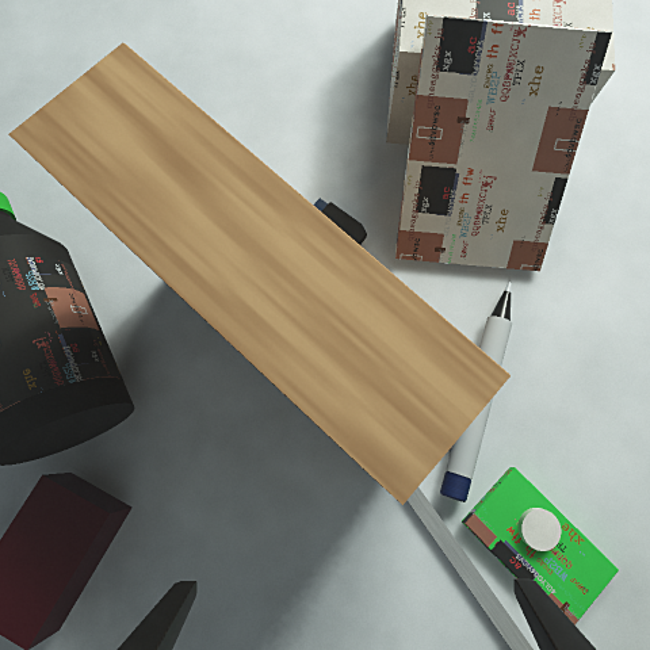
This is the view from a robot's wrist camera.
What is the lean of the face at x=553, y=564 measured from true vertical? 90°.
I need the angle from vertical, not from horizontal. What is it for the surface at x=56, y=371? 58°.
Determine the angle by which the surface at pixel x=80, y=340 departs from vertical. 29°.
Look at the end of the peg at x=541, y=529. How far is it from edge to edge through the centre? 2.1 cm.
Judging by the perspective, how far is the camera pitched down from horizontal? 76°.
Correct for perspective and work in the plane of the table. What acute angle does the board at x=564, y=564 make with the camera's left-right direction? 46°.
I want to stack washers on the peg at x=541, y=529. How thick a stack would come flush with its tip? 0.6 cm.
